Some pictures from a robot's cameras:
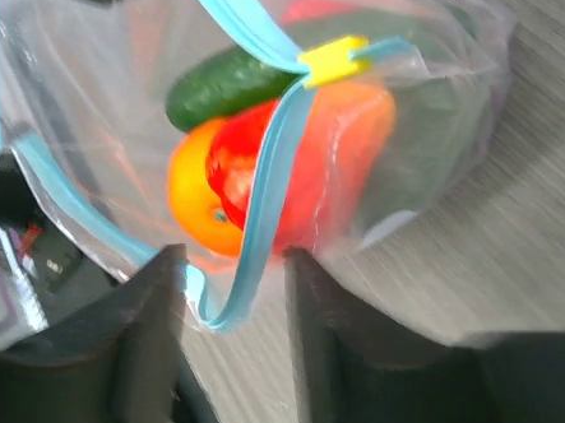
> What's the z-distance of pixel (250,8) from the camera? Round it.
Around 13 cm
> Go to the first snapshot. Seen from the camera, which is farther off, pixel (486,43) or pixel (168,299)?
Pixel (486,43)
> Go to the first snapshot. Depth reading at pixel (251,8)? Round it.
Around 13 cm
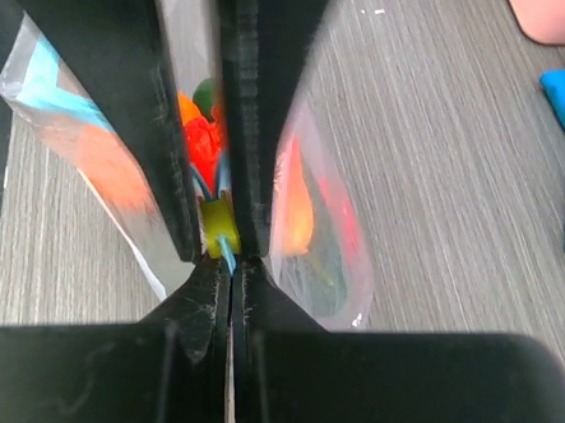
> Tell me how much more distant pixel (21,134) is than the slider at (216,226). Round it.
Around 25 cm
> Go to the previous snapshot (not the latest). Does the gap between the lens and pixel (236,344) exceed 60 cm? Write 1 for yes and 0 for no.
0
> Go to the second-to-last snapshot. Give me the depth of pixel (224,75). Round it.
Around 25 cm
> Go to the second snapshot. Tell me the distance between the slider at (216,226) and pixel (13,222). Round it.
Around 28 cm
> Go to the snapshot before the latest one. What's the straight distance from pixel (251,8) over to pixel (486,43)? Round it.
Around 22 cm
